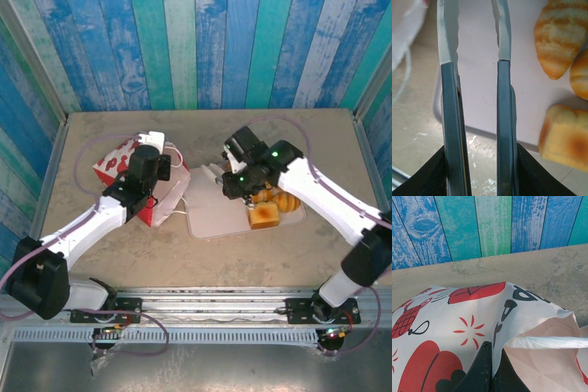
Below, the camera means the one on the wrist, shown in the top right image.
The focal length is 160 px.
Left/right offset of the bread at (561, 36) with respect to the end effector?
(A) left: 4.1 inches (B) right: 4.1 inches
B
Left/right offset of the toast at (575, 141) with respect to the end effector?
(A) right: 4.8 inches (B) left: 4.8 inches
A
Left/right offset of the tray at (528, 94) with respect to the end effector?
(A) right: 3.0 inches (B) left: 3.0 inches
A
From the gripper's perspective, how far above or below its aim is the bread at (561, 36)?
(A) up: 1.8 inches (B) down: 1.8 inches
A
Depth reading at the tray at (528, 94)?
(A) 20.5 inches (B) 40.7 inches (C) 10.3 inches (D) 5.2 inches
C
